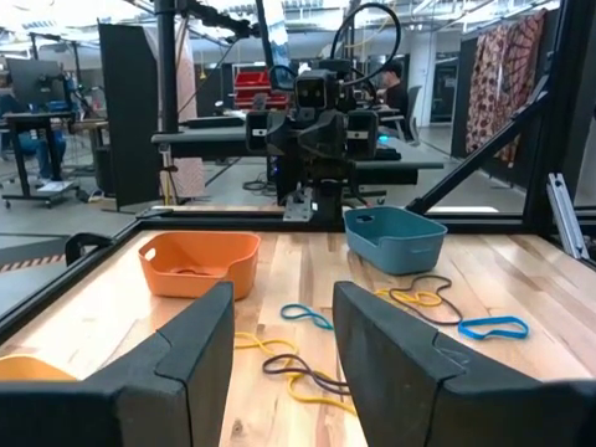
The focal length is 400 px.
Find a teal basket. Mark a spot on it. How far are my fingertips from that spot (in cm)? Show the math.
Where the fingertips would meet: pixel (285, 297), depth ≈ 11.0 cm
Teal basket: pixel (378, 222), depth ≈ 68.8 cm
Forward = object depth - fingertip depth = 68.8 - 11.0 = 57.8 cm
Right of the fingertips ≈ 21.2 cm
Down from the fingertips ≈ -2.7 cm
Straight-line distance = √(forward² + right² + down²) = √(57.8² + 21.2² + (-2.7)²) = 61.6 cm
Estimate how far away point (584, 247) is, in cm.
60.1
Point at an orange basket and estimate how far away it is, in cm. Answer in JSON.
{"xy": [190, 260], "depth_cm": 59.9}
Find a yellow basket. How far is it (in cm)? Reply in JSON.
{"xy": [14, 368], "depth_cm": 30.9}
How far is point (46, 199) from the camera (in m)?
4.37
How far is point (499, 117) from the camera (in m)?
4.24
